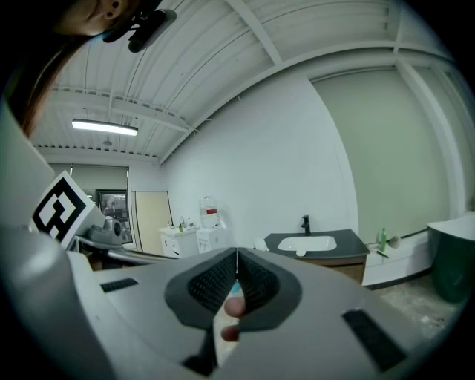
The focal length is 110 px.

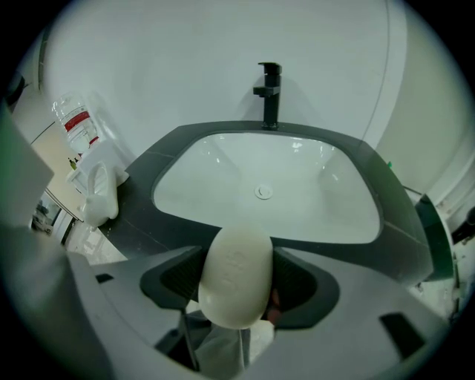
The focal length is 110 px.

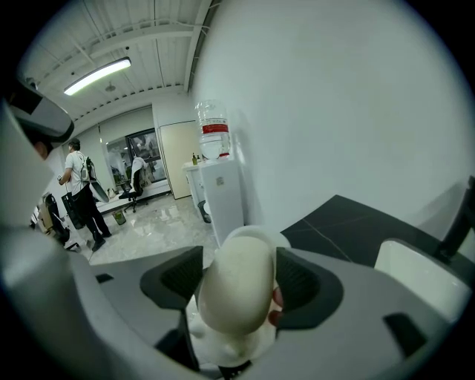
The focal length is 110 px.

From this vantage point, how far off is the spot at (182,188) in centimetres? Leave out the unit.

240

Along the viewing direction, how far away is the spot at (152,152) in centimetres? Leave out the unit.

251

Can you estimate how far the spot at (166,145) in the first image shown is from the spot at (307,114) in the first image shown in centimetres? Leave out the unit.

296

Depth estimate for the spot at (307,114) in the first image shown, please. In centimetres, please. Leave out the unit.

90

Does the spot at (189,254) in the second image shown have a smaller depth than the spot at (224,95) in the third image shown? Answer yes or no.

Yes.

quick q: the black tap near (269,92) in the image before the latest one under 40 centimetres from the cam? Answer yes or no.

Yes.

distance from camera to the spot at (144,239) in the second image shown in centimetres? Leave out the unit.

12

